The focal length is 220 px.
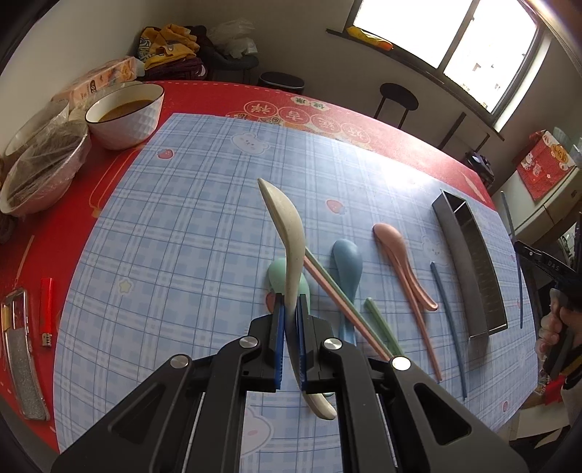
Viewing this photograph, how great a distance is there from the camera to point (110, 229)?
0.673 ft

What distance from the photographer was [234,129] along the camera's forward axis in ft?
1.15

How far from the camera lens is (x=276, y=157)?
0.33 meters

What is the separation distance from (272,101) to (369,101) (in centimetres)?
95.9

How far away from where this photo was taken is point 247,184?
11.35 inches

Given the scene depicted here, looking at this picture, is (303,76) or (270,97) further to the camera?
(303,76)

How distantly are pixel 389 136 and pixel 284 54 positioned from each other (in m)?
0.85

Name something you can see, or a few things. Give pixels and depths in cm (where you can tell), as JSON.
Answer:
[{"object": "metal case", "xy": [22, 360]}, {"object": "red lighter", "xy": [46, 313]}, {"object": "green spoon", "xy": [278, 278], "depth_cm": 21.7}, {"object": "tray", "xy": [469, 262], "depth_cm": 27.2}, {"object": "cream spoon", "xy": [287, 233], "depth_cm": 11.3}, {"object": "blue spoon", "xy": [346, 260], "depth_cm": 24.2}]

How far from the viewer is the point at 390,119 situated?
113.4cm

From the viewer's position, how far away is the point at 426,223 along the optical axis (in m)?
0.34

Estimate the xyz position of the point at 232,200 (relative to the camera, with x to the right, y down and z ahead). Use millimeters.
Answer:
(-70, -52, 269)

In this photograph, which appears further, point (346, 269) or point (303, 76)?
point (303, 76)

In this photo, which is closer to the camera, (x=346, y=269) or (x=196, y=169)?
(x=346, y=269)

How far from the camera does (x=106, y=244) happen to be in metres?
0.20

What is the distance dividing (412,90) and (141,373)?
62.04 inches

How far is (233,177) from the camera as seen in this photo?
0.29 meters

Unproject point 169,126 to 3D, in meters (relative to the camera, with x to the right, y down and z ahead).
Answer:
(-0.216, -0.208, 0.323)

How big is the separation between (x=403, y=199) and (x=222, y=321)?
13.81 inches
